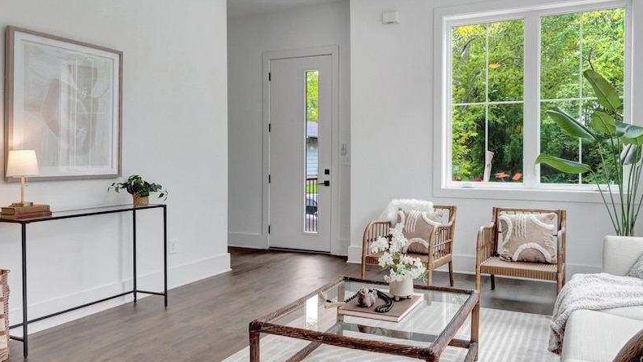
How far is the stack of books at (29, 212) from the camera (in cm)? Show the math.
Endpoints: (0, 213), (52, 213)
Physical size ≈ 31.0 cm
Size in the image = 52 − 0 = 52 px
Focal length ≈ 490 px
Depth = focal length × physical size ÷ size in the image = 490 × 31.0 ÷ 52 = 292.1 cm
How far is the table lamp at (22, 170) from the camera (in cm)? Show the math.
Endpoints: (22, 149), (22, 206)
Physical size ≈ 33.3 cm
Size in the image = 206 − 149 = 57 px
Depth = focal length × physical size ÷ size in the image = 490 × 33.3 ÷ 57 = 286.3 cm
